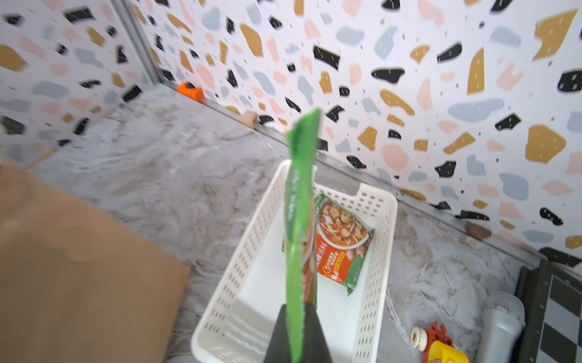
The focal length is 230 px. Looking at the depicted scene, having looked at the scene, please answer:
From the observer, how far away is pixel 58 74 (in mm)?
538

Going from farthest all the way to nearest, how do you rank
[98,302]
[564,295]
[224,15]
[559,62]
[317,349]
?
1. [224,15]
2. [564,295]
3. [559,62]
4. [98,302]
5. [317,349]

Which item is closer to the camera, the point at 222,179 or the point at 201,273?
the point at 201,273

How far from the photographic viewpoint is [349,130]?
1.591 feet

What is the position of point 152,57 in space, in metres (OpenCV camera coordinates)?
(-0.386, -0.325, 0.669)

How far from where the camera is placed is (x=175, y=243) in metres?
0.426

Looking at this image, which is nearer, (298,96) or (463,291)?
(463,291)

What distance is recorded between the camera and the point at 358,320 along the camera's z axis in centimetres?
35.0

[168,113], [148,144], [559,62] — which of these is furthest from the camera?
[168,113]

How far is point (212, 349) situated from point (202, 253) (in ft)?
0.522

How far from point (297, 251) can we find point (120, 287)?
0.276m

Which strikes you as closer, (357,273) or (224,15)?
(357,273)

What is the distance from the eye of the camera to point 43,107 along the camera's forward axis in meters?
0.538

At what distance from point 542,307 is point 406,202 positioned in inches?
9.56

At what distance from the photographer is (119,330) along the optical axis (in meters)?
0.256

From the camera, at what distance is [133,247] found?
281 millimetres

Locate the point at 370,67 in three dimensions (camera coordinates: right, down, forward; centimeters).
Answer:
(13.1, -17.3, 37.7)

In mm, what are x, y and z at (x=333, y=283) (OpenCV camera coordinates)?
(71, 157, 383)

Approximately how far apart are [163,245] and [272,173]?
240 millimetres

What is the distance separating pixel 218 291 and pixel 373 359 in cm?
20.2

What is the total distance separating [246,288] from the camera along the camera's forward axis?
381mm

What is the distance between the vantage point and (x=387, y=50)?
13.70 inches

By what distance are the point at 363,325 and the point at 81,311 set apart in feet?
1.064
